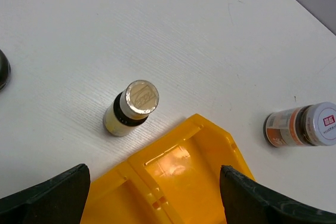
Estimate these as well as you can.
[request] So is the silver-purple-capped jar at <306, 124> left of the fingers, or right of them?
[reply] right
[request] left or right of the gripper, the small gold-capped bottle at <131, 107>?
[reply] left
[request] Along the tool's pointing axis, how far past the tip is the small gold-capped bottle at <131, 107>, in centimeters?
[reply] approximately 5.5 cm
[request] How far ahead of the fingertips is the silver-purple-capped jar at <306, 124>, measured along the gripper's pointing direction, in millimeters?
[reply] approximately 144 mm
